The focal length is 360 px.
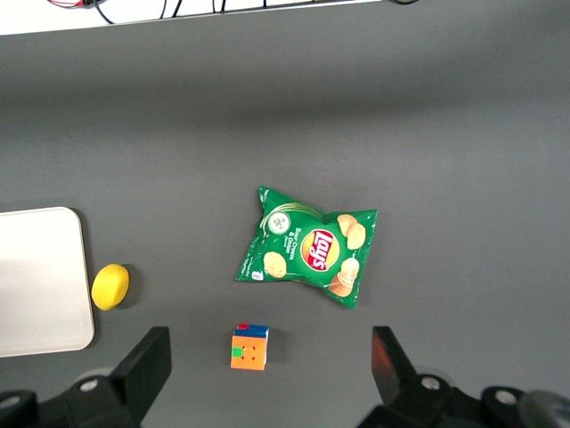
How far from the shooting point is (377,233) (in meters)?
0.591

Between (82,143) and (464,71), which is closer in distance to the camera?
(464,71)

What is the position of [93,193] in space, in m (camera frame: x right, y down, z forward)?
(-0.343, -0.030, 0.620)

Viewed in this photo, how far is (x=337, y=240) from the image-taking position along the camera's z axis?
21.27 inches

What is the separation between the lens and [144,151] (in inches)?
23.95

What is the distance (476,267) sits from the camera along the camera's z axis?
1.915ft

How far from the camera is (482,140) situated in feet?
1.882

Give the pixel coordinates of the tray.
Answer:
(40, 275)

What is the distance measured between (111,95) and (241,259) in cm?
35.8

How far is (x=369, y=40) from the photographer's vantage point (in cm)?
57.5

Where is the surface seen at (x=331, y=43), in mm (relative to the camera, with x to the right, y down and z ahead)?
(67, -275, 580)

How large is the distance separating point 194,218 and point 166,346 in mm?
484

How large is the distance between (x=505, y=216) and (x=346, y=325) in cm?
31.5

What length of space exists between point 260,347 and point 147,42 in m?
0.538

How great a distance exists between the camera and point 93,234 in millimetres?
624

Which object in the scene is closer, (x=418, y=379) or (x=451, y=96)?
(x=418, y=379)

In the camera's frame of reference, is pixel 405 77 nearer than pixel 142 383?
No

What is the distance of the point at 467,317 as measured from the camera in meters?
0.589
